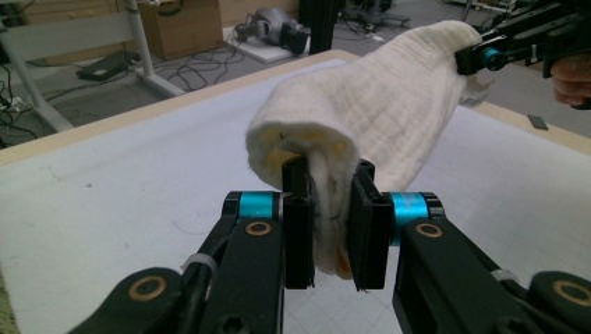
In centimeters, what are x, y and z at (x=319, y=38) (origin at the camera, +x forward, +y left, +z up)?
(146.2, -11.6, 62.5)

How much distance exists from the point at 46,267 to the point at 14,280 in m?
0.020

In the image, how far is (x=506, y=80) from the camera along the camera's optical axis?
7.692 feet

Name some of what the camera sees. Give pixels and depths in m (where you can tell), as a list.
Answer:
- cloth (389, 105)
- bunched fabric (333, 209): 0.096 m

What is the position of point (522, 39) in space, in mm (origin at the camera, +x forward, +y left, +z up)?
(250, -189, 107)

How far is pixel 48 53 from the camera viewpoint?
1.502m

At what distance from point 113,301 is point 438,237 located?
65 millimetres

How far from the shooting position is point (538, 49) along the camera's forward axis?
9.34 inches

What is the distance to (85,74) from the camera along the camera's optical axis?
1.925 m

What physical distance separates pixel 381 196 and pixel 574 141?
1.835 feet

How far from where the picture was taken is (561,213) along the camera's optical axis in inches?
12.85

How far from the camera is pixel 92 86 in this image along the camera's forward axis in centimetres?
187.7

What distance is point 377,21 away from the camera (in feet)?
10.635

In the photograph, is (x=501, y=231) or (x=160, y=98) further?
(x=160, y=98)

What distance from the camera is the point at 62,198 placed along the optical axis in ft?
0.998

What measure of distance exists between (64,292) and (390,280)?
0.848 feet

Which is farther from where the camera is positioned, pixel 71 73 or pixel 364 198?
pixel 71 73

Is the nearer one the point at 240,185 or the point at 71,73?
the point at 240,185
